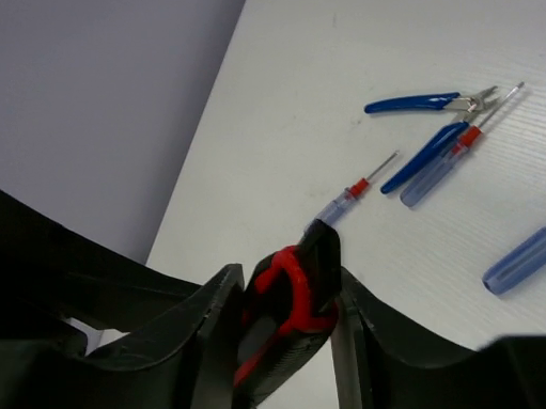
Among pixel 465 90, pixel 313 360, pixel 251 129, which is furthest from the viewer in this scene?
pixel 251 129

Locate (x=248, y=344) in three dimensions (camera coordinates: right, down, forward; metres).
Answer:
(-0.008, 0.046, 0.137)

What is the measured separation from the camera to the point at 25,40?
1.663ft

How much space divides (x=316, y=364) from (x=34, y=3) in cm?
51.3

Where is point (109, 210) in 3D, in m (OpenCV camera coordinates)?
(-0.254, 0.010, 0.659)

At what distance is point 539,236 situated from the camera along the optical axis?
0.909ft

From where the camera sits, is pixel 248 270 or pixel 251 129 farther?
pixel 251 129

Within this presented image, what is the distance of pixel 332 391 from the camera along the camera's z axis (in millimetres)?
389

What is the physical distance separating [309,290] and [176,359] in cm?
4.9

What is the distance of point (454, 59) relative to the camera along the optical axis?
358mm

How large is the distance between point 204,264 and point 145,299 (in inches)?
16.35

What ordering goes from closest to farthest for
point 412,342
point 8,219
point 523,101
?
1. point 412,342
2. point 8,219
3. point 523,101

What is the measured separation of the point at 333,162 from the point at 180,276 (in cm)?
30.1

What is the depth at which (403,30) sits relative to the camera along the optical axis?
40.2 cm

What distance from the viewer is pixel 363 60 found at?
1.413 ft

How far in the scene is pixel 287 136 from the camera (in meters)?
0.494

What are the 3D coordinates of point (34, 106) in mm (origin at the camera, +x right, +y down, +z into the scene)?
(-302, -125, 541)

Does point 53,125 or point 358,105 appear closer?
point 358,105

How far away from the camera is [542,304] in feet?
0.918

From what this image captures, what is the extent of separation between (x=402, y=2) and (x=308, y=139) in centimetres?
16.3

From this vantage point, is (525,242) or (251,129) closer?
(525,242)

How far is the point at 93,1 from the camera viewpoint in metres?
0.531

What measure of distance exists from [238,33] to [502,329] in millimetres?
501
